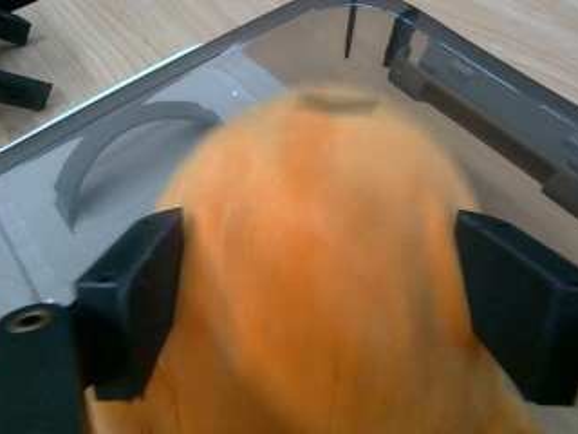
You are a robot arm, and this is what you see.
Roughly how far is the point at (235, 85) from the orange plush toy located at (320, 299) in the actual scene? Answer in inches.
Approx. 9.5 inches.
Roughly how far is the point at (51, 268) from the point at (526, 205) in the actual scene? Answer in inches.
Approx. 11.9 inches.
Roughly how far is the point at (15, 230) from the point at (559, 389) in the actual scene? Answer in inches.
Approx. 11.5 inches.
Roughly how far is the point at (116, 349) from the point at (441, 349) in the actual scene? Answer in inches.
Approx. 3.1 inches.
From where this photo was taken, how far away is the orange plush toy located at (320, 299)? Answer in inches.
Approx. 4.3 inches.
